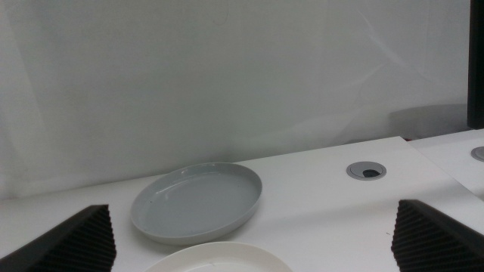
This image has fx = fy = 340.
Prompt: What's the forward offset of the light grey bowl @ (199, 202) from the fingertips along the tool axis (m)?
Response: 0.333 m

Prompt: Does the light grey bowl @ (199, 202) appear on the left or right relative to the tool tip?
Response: left

